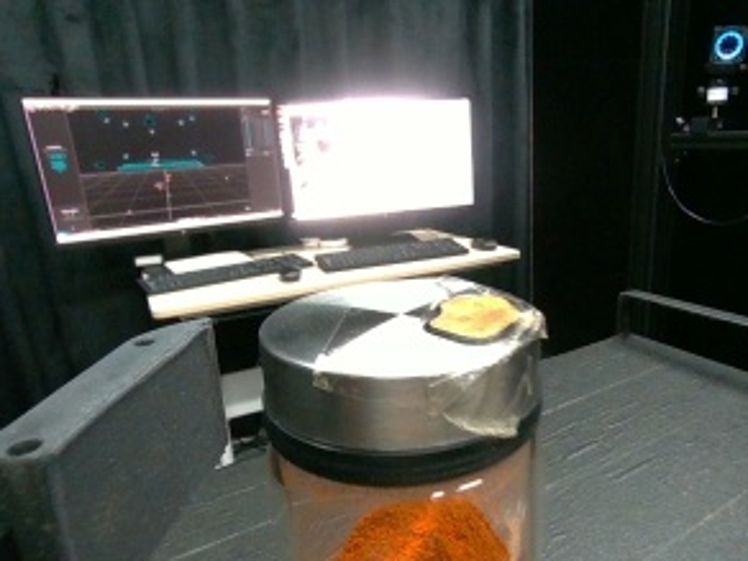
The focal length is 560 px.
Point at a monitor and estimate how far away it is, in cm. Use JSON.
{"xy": [157, 165], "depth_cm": 178.0}
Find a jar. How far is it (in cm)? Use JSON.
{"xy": [403, 393], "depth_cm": 8.5}
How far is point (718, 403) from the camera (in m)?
0.278
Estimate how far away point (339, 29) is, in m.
2.053
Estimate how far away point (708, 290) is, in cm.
133.7
